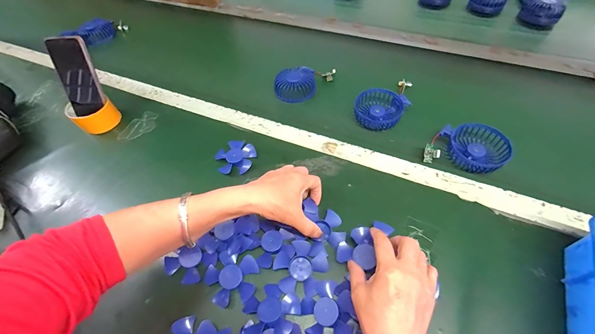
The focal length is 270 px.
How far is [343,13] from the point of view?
2.720 feet

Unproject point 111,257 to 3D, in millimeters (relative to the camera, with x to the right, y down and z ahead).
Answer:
(-191, 93, 278)

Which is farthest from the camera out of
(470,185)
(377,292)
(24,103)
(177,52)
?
(177,52)

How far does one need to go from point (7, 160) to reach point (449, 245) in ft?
2.58

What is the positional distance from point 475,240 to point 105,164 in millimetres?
628

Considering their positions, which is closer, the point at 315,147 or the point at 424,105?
the point at 315,147

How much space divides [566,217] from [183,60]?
0.98 metres

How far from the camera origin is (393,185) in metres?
0.43

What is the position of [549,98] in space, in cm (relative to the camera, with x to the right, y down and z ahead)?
(50.6, -13.7, 54.3)

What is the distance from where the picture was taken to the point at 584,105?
0.53 m

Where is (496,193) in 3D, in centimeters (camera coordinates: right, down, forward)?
(29.7, 4.0, 40.6)

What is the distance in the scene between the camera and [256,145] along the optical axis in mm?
500

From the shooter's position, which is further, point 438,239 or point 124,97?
point 124,97

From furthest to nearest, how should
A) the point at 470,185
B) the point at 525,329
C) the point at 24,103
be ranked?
the point at 24,103, the point at 470,185, the point at 525,329

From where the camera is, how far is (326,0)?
852 millimetres

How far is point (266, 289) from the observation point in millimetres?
356

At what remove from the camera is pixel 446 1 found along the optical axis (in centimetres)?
73.1

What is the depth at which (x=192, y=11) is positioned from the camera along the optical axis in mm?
814

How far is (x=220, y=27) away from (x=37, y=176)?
603mm

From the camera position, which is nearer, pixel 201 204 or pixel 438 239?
pixel 201 204

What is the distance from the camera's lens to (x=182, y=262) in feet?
1.25

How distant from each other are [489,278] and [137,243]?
429 mm

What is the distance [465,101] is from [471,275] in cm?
37.6
